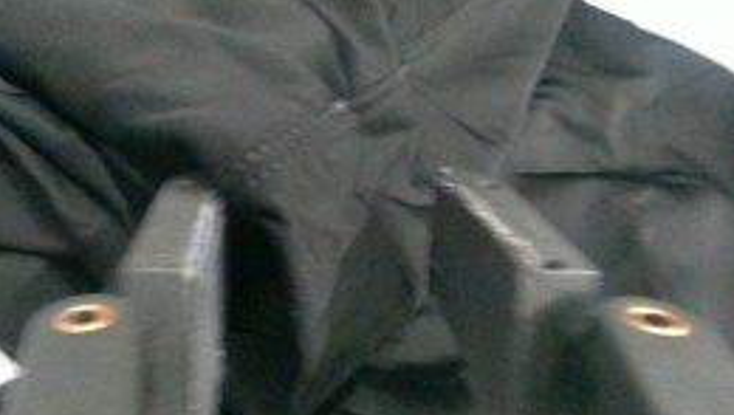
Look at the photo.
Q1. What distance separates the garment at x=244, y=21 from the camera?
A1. The camera is 135 millimeters from the garment at x=244, y=21.

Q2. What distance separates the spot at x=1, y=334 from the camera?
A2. The camera is 83 millimeters from the spot at x=1, y=334.

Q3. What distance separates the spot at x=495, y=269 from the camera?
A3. The camera is 81 millimeters from the spot at x=495, y=269.

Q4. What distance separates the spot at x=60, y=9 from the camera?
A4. The camera is 110 millimeters from the spot at x=60, y=9.

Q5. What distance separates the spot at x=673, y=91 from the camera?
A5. The camera is 224 millimeters from the spot at x=673, y=91.

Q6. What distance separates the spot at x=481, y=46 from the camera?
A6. The camera is 176 millimeters from the spot at x=481, y=46.

